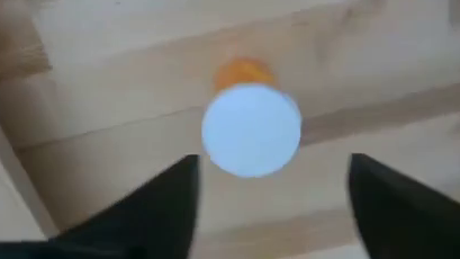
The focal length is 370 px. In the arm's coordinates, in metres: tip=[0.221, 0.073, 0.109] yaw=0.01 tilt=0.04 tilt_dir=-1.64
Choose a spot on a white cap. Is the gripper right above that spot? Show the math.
White cap: at (253, 118)
Going straight down, the gripper lands at: (264, 99)
Offset right in the picture ≈ -0.005 m
Offset up in the picture ≈ -0.008 m
Picture right, in the arm's axes = (cos(yaw), sin(yaw)) = (cos(0.01), sin(0.01)) = (1.000, 0.010)
Picture up, in the arm's axes = (-sin(yaw), cos(yaw)) = (-0.010, 1.000)
Move = offset right × picture right + offset up × picture up = -0.005 × (1.000, 0.010) + (-0.008) × (-0.010, 1.000) = (-0.005, -0.008) m
Goal = tip + move = (0.221, 0.073) + (-0.005, -0.008) = (0.216, 0.065) m
Length of the move = √((-0.005)² + (-0.008)²) = 0.009 m
Lined up (within 0.02 m)? 0.009 < 0.02, so yes
